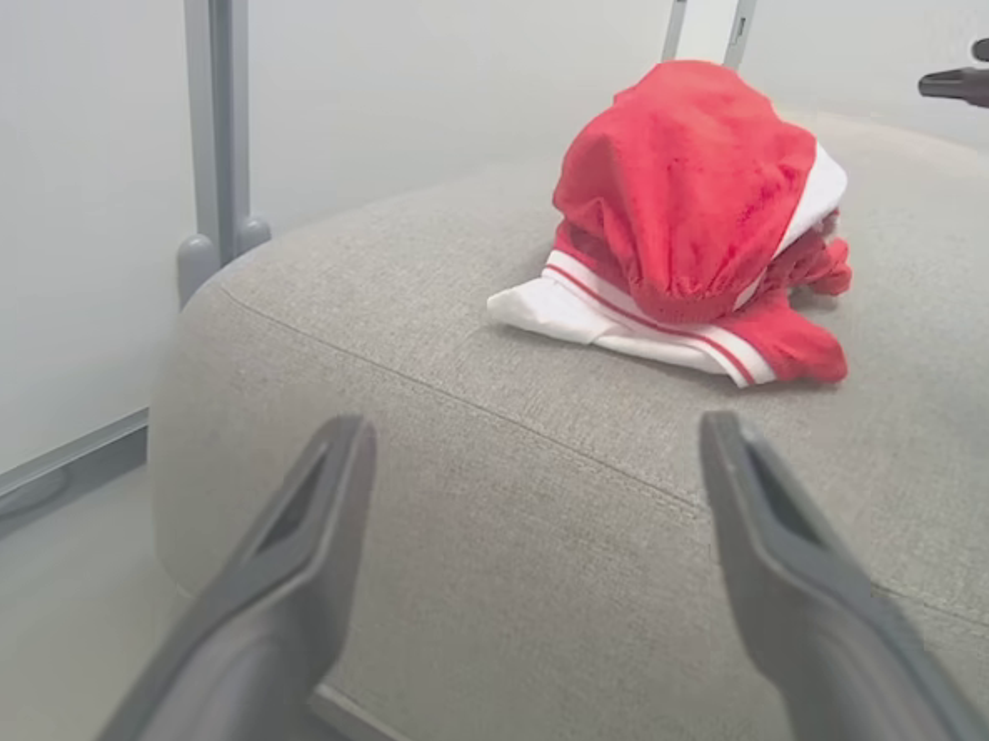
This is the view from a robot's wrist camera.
What depth would a depth sensor at the camera report for the seat located at (552,579)?
374 mm
How wide is the clothing located at (684,196), so I know how far to open the claw?
173 mm
What's the depth to the clothing located at (684,196)?
403 mm
